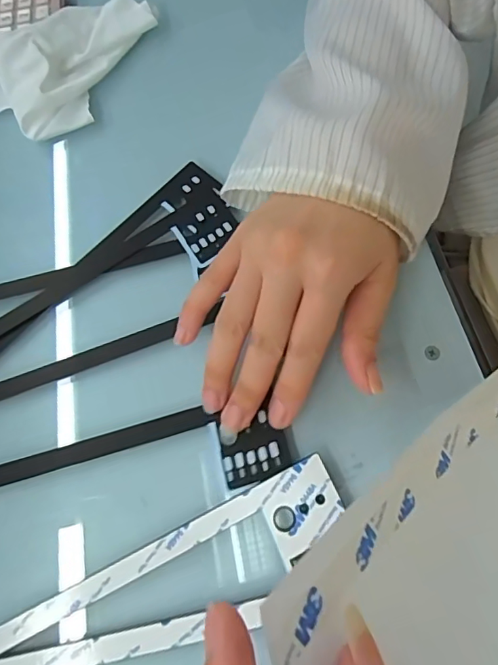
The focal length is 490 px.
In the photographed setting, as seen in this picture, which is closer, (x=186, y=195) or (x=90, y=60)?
(x=186, y=195)

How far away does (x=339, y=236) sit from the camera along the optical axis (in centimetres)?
22.3

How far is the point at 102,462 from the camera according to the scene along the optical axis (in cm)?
27.4

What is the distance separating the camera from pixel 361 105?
8.92 inches

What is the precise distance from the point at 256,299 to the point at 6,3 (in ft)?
1.178

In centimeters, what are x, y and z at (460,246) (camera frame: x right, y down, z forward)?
(17.0, -7.1, 37.9)

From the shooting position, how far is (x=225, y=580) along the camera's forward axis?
25.5cm

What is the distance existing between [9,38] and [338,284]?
0.317 metres

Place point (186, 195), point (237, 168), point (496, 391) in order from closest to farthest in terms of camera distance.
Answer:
point (496, 391), point (237, 168), point (186, 195)

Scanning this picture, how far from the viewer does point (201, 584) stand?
0.257 metres

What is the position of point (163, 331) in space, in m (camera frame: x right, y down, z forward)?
(-0.049, -0.004, 0.289)

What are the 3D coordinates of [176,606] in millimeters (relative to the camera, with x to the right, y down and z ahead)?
(-33, 119, 254)

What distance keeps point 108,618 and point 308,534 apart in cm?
9.7

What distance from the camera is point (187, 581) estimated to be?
258 millimetres

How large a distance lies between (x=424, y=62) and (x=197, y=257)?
175mm

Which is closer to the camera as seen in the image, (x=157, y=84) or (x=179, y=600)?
(x=179, y=600)

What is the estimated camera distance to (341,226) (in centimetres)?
22.4

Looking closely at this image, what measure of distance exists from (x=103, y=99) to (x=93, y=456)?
0.832ft

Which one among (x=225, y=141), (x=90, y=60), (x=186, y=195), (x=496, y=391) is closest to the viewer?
(x=496, y=391)

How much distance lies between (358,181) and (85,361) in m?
0.181

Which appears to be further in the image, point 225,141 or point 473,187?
point 225,141

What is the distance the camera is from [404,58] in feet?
0.813

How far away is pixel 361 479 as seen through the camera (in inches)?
10.25
